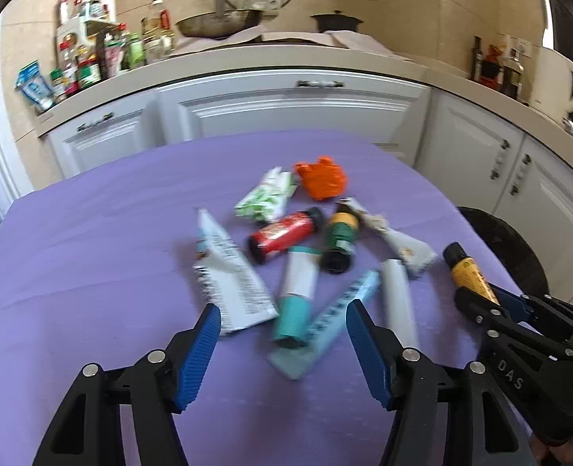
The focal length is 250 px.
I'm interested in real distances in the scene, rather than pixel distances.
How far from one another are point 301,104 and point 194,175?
39.7cm

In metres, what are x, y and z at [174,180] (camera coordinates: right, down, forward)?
(-0.146, -0.070, 0.291)

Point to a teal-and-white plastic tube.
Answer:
[298, 293]

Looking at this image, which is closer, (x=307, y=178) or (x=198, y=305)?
(x=198, y=305)

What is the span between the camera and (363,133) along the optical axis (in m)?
0.659

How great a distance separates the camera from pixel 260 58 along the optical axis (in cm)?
48.2

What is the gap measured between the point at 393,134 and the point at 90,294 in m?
0.817

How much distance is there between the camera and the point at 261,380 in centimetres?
12.0

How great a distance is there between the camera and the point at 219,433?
9.4cm

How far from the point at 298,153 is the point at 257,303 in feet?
0.820

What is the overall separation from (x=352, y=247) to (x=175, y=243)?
0.151 meters

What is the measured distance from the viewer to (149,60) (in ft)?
1.729

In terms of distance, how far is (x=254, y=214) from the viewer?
0.208 meters

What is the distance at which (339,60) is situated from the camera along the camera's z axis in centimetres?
52.1

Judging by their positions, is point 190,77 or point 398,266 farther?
point 190,77

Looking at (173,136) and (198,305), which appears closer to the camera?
(198,305)

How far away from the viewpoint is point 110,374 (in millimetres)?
59

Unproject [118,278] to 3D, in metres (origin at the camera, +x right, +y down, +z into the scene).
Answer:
(-0.145, 0.038, 0.173)
